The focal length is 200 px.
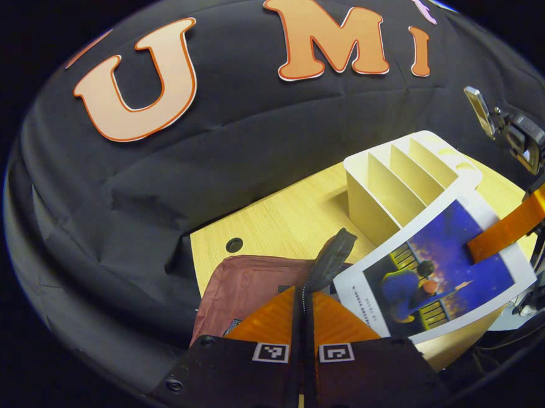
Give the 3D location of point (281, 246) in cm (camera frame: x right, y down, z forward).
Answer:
(2.2, 13.2, 52.5)

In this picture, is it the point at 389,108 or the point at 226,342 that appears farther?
the point at 389,108

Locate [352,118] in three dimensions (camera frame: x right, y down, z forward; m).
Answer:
(0.242, -0.311, 0.528)

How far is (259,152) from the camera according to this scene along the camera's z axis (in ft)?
1.686

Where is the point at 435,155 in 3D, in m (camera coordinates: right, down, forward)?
(0.431, -0.157, 0.383)

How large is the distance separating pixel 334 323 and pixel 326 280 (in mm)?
58

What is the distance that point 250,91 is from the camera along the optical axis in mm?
368

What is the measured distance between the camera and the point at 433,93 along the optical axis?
51.5 cm

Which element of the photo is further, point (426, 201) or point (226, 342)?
point (426, 201)

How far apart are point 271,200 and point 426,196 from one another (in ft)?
1.571

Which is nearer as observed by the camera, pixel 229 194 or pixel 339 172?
pixel 229 194

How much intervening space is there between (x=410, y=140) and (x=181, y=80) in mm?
610

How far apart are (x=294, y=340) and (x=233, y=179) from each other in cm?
51.8

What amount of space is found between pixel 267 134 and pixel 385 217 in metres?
0.358

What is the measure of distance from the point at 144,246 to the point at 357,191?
614 millimetres

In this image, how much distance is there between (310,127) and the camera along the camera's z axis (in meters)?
0.507

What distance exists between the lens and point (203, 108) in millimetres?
363

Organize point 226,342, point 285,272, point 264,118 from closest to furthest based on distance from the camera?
point 226,342
point 285,272
point 264,118

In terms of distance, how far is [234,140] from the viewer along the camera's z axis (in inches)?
18.05

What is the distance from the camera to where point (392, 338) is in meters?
0.055

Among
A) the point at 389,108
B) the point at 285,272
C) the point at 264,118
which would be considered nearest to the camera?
the point at 285,272

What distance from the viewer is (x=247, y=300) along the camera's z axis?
12.88 inches

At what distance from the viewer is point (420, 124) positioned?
25.31 inches
